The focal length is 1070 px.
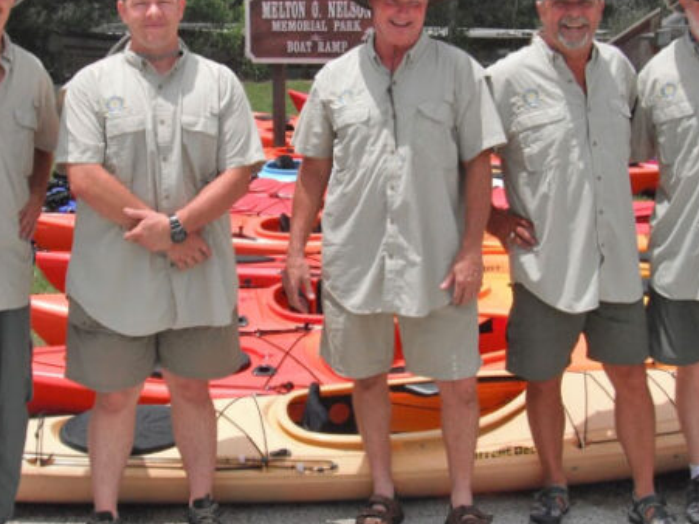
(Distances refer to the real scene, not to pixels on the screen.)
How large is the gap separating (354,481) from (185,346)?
0.92 m

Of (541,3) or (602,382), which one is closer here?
(541,3)

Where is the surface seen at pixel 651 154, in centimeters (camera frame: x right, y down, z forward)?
(107, -38, 383)

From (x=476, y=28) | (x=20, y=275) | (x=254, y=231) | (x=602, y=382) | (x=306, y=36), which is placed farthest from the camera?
(x=476, y=28)

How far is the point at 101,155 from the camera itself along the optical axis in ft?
11.0

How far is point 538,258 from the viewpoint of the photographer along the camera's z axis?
362 cm

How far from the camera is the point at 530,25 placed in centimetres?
3154

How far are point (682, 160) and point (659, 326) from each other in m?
0.59

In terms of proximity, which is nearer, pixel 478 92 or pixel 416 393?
pixel 478 92

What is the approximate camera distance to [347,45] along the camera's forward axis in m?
9.84

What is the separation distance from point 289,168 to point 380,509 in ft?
21.2

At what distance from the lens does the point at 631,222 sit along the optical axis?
3.68 meters

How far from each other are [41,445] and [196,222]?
4.32 feet

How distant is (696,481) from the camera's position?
391cm

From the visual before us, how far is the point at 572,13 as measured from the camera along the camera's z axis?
140 inches

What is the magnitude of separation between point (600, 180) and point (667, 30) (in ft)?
30.0

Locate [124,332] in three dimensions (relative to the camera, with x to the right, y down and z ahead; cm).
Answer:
(-72, 22, 340)

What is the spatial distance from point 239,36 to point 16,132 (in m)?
21.5

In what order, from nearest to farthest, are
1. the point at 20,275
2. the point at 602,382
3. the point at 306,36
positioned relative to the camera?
the point at 20,275 < the point at 602,382 < the point at 306,36

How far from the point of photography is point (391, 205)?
11.4 feet

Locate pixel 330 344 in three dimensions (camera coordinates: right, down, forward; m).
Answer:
(-0.06, 0.28, 3.68)

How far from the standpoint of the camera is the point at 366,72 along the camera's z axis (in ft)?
11.6

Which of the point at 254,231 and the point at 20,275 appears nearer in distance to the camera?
the point at 20,275
